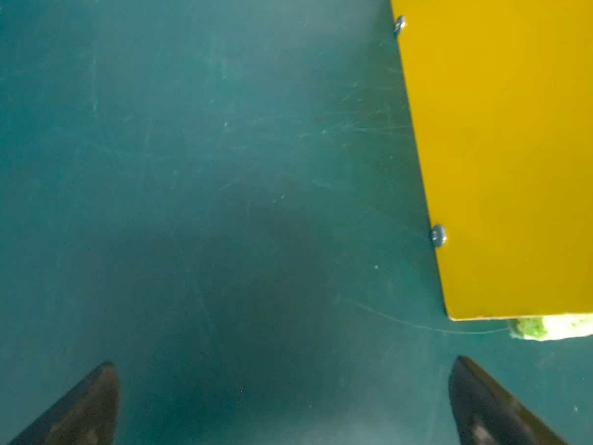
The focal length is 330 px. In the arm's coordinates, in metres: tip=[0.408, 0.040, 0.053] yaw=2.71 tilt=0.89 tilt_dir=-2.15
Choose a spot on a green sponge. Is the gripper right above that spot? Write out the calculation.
Green sponge: pixel (565, 330)
Going straight down, the gripper lands at: (262, 357)
Gap right in the picture ≈ 0.144 m
Gap up in the picture ≈ 0.008 m
Picture right, in the arm's axes = (cos(yaw), sin(yaw)) = (cos(2.71), sin(2.71)) = (-0.908, 0.418)
Picture up, in the arm's axes = (-sin(yaw), cos(yaw)) = (-0.418, -0.908)
Move = gap right · picture right + gap up · picture up = 0.144 · (-0.908, 0.418) + 0.008 · (-0.418, -0.908) = (-0.134, 0.053) m
Goal = tip + move = (0.408, 0.040) + (-0.134, 0.053) = (0.274, 0.093) m
Distance to move = √((-0.134)² + 0.053²) = 0.144 m
Lined up (within 0.02 m)? 0.144 ≥ 0.02, so no
